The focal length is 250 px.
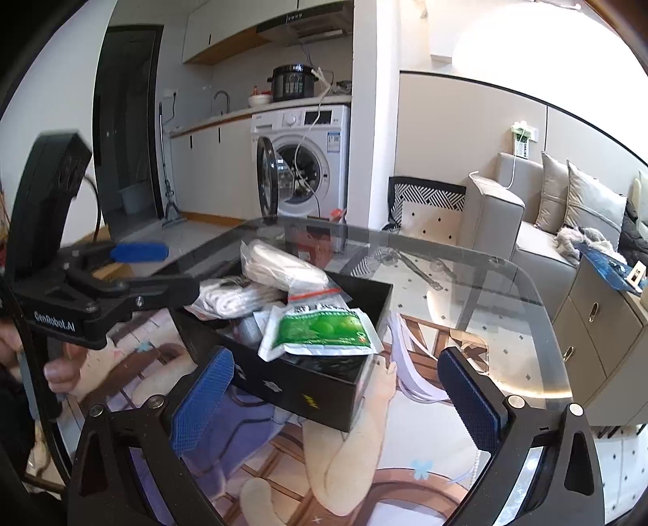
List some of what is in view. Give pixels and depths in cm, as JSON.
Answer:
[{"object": "green pouch", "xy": [324, 330], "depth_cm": 17.0}, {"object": "desk", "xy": [506, 283], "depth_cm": 40.9}, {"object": "black box", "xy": [324, 389], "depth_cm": 14.8}]

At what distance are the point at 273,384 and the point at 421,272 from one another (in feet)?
1.21

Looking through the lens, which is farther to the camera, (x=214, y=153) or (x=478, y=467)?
(x=214, y=153)

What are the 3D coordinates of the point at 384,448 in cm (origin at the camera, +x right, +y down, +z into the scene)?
(3.9, 13.4, 16.2)

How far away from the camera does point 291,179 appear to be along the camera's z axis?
1129mm

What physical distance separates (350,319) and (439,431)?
0.13 m

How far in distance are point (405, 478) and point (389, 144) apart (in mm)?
1587

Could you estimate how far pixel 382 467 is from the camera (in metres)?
0.15

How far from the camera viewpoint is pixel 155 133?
4.955 feet

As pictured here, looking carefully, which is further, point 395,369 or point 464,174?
point 464,174

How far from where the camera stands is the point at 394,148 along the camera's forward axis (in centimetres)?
148.0

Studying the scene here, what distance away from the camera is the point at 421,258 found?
50.9 cm

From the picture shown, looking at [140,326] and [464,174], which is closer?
[140,326]

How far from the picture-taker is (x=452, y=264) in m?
0.48

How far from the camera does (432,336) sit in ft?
0.90

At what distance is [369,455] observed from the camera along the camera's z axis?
15.7 cm

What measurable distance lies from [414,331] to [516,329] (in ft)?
0.56

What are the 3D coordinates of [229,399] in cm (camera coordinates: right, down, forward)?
(-9.7, 10.9, 19.6)
